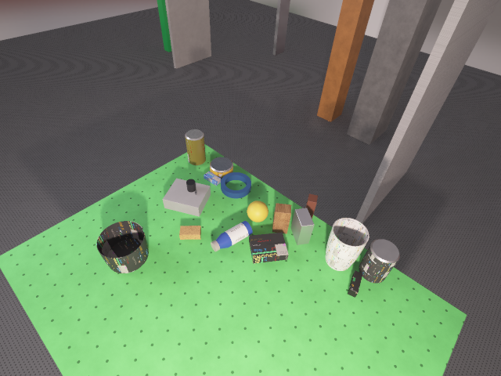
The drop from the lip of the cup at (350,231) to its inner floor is 12.8 cm.
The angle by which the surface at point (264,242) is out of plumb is 90°.
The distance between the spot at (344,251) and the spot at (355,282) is 10.0 cm.
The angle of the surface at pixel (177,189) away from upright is 90°.
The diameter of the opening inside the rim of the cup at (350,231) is 8.9 cm.
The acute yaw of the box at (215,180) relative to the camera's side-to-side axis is 38°.
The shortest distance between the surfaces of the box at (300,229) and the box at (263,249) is 3.8 cm.
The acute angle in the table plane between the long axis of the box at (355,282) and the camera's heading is 24°.
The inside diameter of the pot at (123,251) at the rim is 11.7 cm.
